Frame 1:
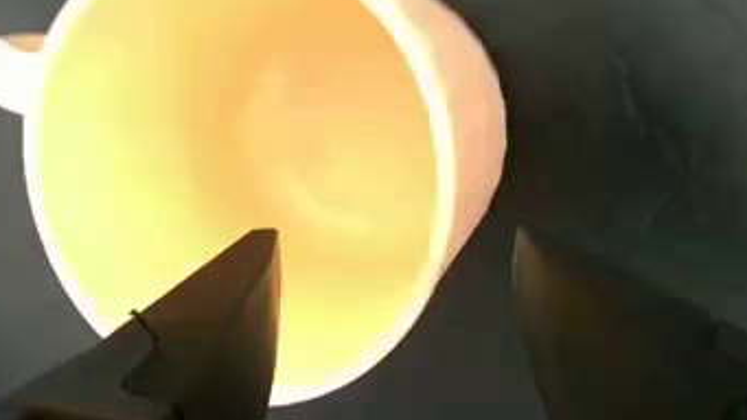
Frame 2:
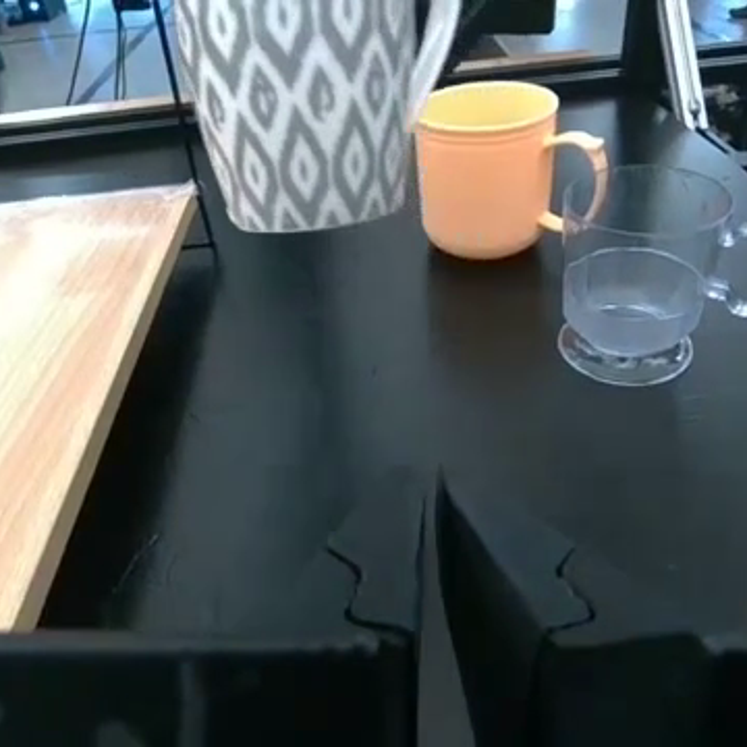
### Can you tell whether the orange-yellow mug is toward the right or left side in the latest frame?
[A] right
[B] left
[A]

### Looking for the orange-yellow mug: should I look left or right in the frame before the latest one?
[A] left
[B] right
[A]

